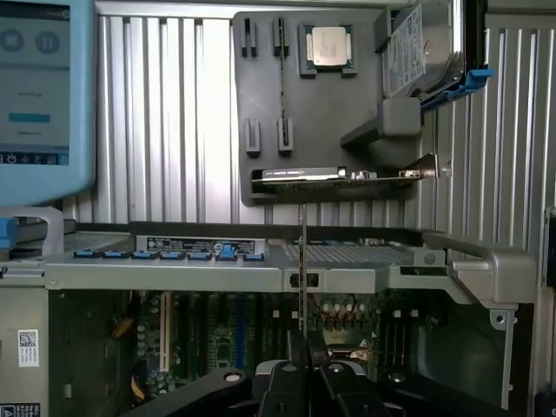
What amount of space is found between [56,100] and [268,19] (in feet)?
0.797

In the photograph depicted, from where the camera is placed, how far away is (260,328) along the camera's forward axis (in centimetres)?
38.7

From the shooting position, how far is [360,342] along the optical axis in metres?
0.395

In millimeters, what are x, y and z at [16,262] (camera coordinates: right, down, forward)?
(-174, 34, 226)

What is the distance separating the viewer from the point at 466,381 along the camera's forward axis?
31.0cm

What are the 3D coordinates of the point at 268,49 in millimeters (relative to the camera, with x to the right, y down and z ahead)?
(-10, -184, 384)

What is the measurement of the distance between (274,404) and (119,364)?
1.107 ft

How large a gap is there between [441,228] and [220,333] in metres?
0.291

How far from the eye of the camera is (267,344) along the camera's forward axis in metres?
0.388

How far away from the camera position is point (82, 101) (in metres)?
0.349

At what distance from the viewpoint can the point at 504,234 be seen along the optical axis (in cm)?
41.8

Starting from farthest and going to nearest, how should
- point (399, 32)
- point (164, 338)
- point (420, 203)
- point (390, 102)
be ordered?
point (420, 203)
point (164, 338)
point (399, 32)
point (390, 102)

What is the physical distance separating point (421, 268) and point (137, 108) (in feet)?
1.104

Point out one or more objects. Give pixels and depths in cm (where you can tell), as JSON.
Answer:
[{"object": "CPU", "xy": [331, 45], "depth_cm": 37.5}, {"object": "grey parts holder", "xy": [287, 96], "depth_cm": 38.8}, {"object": "ram", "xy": [301, 261]}, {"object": "screen", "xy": [35, 87], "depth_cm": 34.8}]

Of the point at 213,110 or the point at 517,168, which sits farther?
the point at 517,168

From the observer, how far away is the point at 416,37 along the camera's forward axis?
0.307 meters

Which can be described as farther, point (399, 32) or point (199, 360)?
point (199, 360)

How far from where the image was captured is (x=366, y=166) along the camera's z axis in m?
0.399
